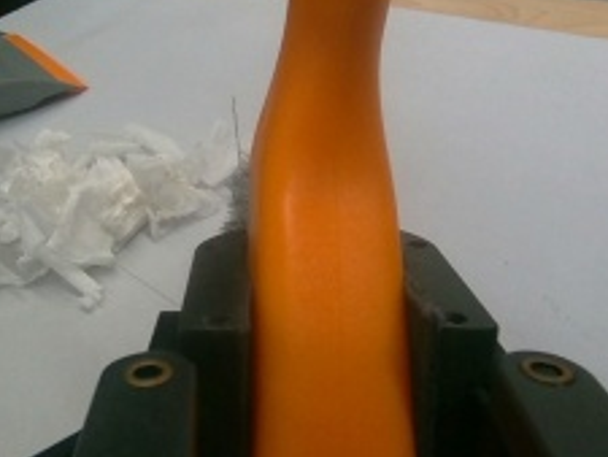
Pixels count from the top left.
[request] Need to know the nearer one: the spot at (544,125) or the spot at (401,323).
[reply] the spot at (401,323)
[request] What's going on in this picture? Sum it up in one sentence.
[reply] A dark gripper holds a smooth orange handle over a pale surface, with a pile of crumpled white paper to the left and part of a grey and orange object at the upper left.
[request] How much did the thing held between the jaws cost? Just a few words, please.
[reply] Can't tell from the photo.
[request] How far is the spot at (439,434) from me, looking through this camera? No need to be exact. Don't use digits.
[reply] seventy-seven millimetres
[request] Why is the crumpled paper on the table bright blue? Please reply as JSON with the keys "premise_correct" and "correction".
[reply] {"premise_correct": false, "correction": "The crumpled paper is white, not bright blue."}
